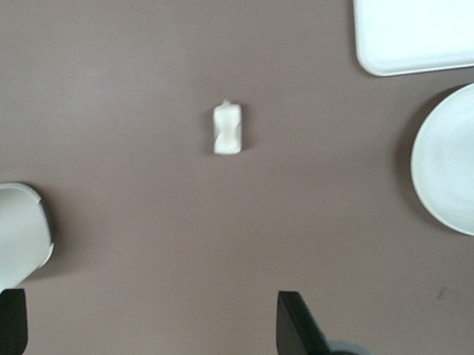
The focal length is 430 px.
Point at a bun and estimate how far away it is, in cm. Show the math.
Position in the image: (227, 129)
Edge pixels: (226, 100), (228, 154)
Size in pixels = √((228 - 226)² + (154 - 100)²) = 54 px
Real size ≈ 7.0 cm
Depth = focal length · real size / size in pixels = 430 · 7.0 / 54 = 55.7 cm
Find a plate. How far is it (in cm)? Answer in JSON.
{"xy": [473, 157], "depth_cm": 53.8}
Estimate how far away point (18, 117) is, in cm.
63.6
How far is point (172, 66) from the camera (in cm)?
58.5
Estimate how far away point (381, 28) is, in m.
0.53
